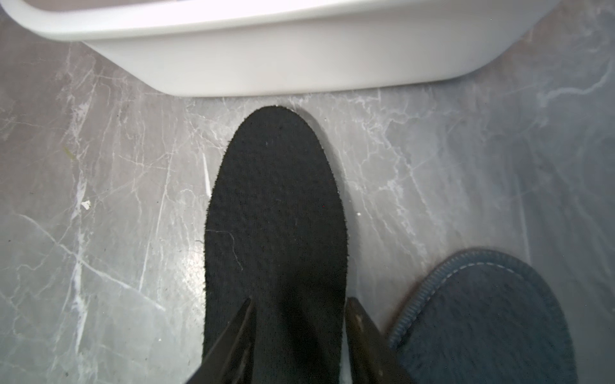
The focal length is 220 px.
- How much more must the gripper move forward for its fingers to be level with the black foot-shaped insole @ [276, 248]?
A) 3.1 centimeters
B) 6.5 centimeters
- A
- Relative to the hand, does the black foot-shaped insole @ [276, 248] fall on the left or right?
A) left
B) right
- A
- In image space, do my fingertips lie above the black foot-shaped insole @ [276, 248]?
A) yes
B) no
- B
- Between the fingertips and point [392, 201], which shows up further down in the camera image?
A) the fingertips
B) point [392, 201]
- A
